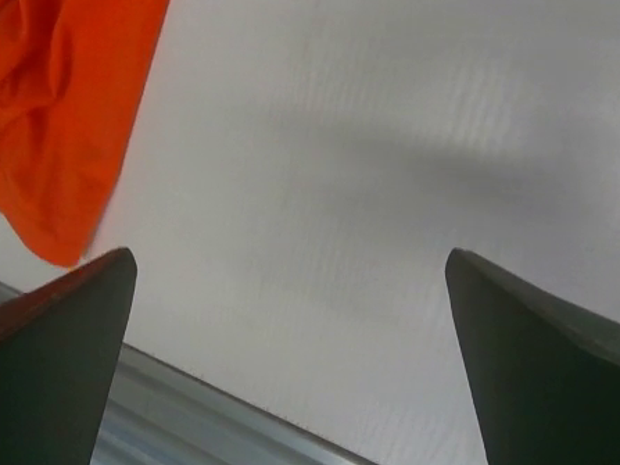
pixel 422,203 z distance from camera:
25.8 cm
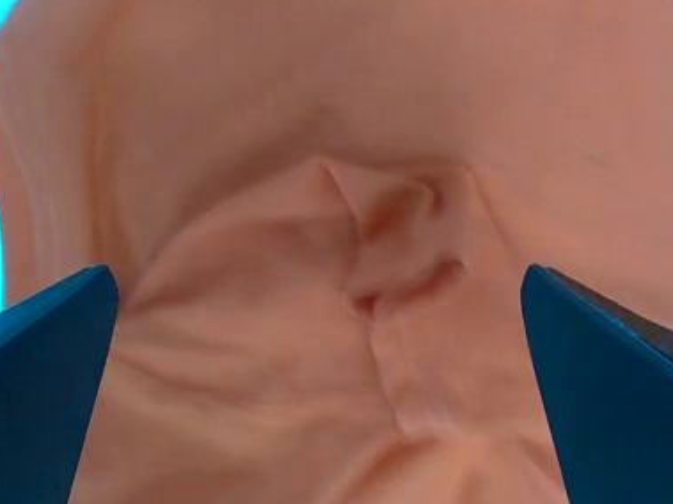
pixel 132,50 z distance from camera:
25.1 cm
